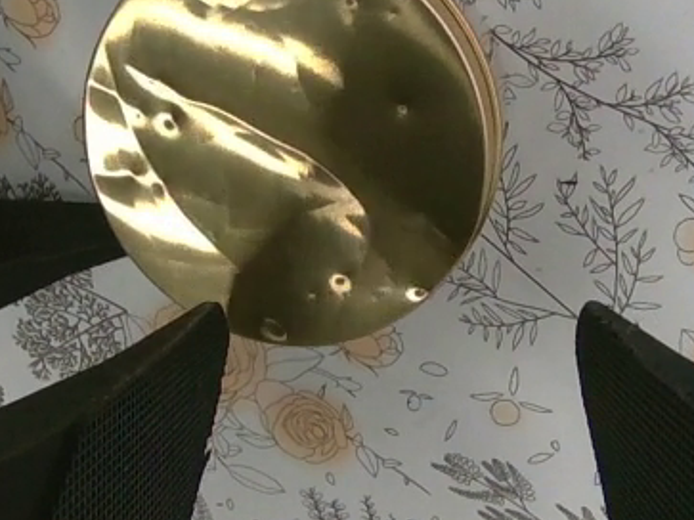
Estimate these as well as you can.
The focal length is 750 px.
Quick sanity check: is the round gold lid located at (293, 163) closer than 3in to the end effector tips?
Answer:
yes
